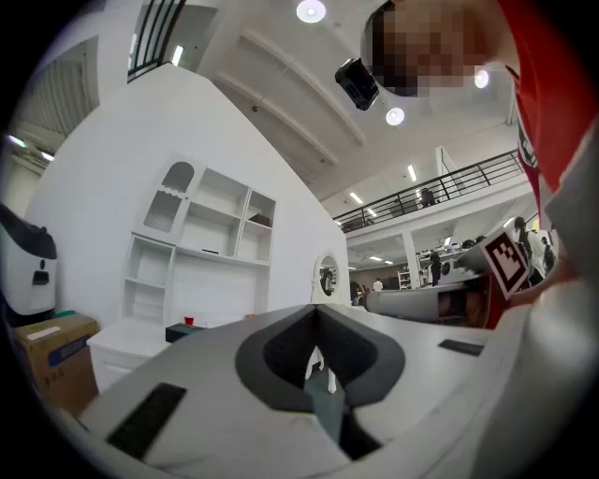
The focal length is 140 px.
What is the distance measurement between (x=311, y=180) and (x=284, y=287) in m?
4.56

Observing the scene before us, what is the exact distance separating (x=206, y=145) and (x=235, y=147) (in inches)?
13.34

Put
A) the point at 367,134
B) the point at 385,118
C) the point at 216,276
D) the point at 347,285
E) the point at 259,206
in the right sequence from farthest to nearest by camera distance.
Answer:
the point at 367,134 > the point at 385,118 > the point at 347,285 > the point at 259,206 > the point at 216,276

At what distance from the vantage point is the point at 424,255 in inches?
111.09

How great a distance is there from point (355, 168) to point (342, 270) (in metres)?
3.81

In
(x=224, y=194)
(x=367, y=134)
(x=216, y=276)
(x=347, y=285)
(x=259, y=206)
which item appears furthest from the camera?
(x=367, y=134)

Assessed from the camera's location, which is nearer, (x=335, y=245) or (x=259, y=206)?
(x=259, y=206)

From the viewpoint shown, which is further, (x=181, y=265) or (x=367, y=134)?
(x=367, y=134)

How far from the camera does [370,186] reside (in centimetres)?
459.1

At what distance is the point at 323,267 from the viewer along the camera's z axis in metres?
1.98

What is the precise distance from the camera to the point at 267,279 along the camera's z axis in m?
1.09

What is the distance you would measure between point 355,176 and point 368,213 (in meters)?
1.33

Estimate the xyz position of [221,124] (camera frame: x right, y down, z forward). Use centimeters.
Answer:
(-95.3, -135.8, 126.4)

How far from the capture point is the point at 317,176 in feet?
17.10

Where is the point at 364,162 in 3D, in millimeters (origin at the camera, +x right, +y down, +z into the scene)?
(2116, -2612, 4206)

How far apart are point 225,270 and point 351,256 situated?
4.79 metres

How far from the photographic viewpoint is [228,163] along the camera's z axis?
1.27 meters

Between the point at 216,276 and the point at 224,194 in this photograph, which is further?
the point at 224,194

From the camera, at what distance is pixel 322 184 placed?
5.07 metres

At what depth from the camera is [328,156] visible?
4.48m

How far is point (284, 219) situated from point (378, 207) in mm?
3621

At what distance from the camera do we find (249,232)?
127.5 centimetres

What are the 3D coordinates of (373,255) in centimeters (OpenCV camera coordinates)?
(280.4, 64.6, 513.9)
